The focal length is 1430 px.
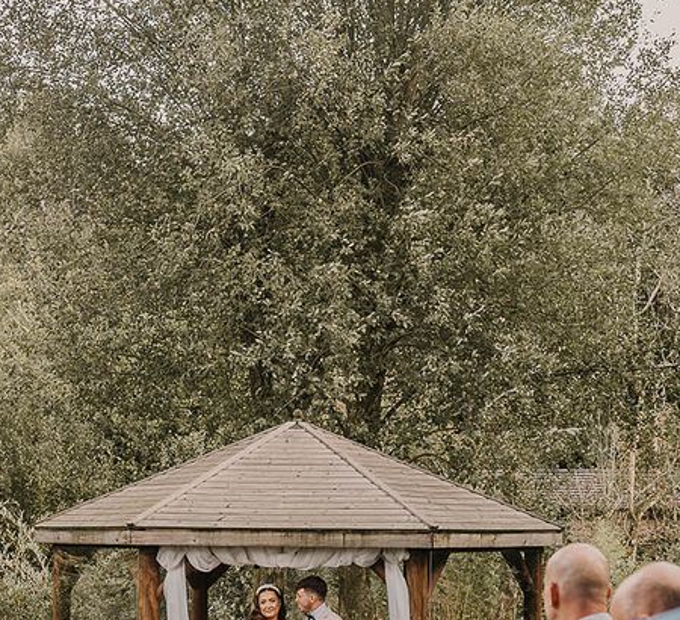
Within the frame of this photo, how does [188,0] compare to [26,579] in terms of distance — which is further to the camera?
[188,0]

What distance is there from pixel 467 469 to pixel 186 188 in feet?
16.0

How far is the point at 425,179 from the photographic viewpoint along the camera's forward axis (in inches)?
687

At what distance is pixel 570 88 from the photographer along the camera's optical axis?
18.0 meters

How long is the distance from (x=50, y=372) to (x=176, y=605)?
7.37m

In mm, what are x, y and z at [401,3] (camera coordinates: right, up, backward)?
(783, 3954, -18866)

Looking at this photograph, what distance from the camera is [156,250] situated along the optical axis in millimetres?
18045

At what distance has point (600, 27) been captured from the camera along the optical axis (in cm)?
1899

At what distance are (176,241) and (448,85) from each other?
3827mm

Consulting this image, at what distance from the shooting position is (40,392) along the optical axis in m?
18.7

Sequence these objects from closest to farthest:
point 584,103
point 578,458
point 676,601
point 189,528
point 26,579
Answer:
1. point 676,601
2. point 189,528
3. point 26,579
4. point 584,103
5. point 578,458

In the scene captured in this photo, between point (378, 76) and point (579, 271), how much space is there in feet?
11.7

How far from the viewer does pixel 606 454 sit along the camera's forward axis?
78.5 ft

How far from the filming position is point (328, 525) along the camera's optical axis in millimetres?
11598

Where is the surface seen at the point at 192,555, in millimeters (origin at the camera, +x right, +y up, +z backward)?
(-1220, -2037, -11742)

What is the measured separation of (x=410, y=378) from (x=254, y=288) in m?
2.26

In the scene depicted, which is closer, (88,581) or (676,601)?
(676,601)

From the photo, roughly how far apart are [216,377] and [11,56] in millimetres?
5443

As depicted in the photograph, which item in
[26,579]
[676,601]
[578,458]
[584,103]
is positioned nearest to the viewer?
[676,601]

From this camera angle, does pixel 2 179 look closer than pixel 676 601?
No

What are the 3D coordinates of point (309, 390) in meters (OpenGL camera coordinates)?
(-0.37, -0.97, -17.07)

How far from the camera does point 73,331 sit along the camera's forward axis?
18.2 meters

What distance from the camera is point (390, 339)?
17.9m
